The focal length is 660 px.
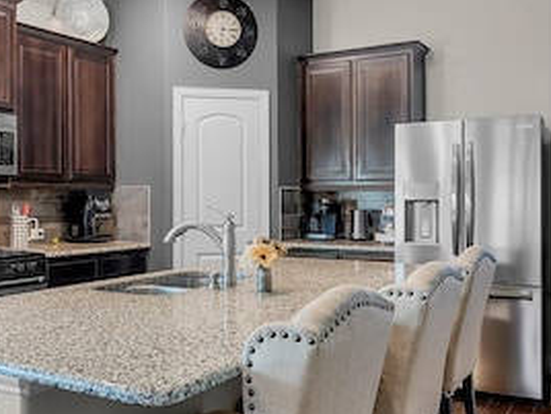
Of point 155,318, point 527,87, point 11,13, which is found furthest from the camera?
point 527,87

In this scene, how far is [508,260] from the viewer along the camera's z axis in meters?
4.17

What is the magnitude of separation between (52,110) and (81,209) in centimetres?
85

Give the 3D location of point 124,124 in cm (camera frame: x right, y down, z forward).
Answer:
(-117, -63, 496)

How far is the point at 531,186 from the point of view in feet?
13.4

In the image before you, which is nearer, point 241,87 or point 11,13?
point 11,13

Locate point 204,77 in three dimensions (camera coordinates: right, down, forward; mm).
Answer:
(-545, -983, 4914)

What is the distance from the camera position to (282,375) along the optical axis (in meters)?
1.27

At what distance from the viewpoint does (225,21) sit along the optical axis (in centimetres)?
497

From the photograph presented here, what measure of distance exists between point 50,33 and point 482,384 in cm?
366

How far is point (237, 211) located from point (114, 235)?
3.23ft

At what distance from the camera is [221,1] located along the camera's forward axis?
16.2ft

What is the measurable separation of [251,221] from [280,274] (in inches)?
81.1

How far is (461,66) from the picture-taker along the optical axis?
507 cm

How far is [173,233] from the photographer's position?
239 centimetres

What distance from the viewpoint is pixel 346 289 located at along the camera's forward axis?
1411mm

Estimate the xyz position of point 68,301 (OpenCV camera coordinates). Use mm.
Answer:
(-702, 318, 2188)

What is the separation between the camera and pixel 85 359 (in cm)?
140

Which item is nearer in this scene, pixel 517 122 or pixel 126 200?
pixel 517 122

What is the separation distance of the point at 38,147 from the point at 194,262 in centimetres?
141

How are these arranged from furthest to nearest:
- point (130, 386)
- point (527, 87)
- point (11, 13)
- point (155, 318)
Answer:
point (527, 87), point (11, 13), point (155, 318), point (130, 386)

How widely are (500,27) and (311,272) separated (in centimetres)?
290

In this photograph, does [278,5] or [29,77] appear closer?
[29,77]
